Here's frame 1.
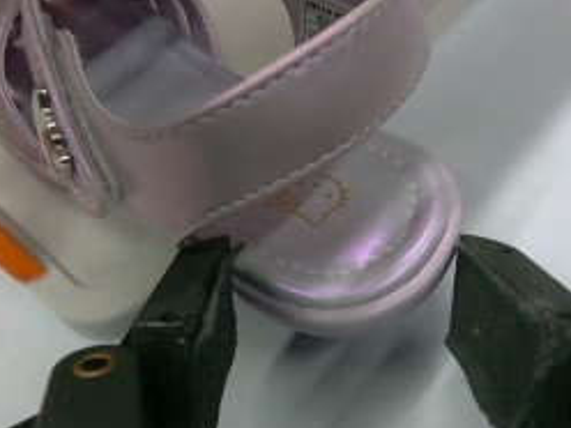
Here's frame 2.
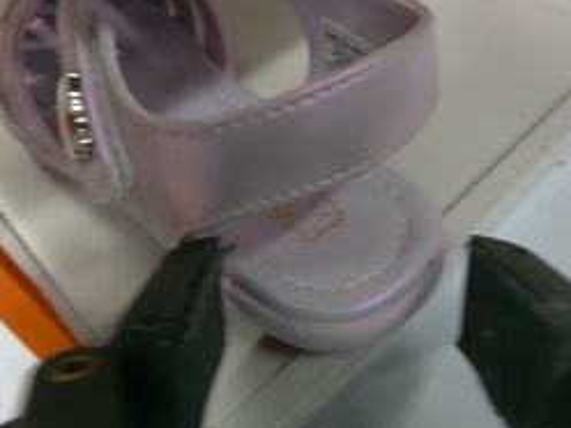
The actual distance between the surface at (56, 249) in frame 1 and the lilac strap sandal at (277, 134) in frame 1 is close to 10.0 centimetres.
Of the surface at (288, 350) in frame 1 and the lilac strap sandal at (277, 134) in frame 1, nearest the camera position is the lilac strap sandal at (277, 134) in frame 1.
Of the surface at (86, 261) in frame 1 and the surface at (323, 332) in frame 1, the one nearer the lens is the surface at (323, 332) in frame 1.
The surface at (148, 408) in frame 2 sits 6.6 centimetres from the camera.
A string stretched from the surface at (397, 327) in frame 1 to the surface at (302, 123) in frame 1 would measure 7.4 centimetres.
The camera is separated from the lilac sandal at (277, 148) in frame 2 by 6.7 centimetres.
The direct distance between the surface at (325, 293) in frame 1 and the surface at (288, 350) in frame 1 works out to 4.3 centimetres.
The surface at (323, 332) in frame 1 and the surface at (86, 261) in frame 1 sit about 7.8 centimetres from each other.
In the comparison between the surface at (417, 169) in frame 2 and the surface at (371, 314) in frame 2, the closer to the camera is the surface at (371, 314) in frame 2.
